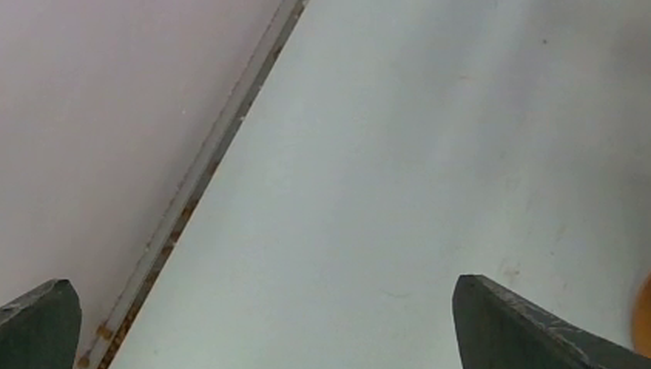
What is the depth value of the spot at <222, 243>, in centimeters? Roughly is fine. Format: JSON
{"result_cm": 35}
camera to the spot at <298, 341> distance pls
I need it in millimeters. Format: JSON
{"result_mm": 321}
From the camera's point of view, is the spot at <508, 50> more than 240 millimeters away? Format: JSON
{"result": true}
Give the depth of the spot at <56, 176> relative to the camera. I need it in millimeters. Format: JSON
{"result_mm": 334}
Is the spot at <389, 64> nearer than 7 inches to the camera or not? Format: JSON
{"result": false}
